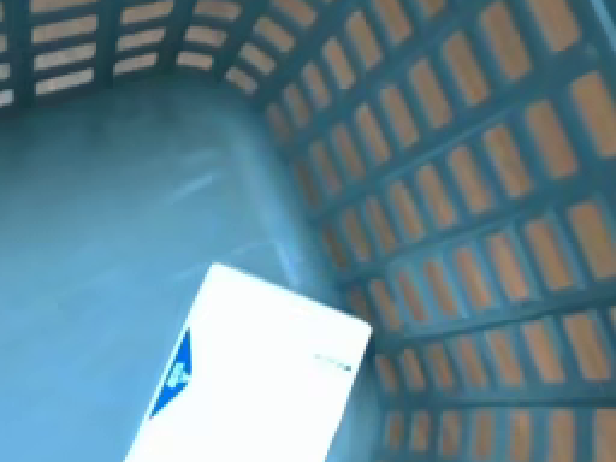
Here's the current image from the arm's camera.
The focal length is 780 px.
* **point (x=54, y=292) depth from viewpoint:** 35.9 centimetres
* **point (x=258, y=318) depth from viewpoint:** 35.9 centimetres
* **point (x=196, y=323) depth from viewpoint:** 35.5 centimetres
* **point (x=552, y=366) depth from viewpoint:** 27.6 centimetres
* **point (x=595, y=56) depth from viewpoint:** 21.8 centimetres
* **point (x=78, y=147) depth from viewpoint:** 37.3 centimetres
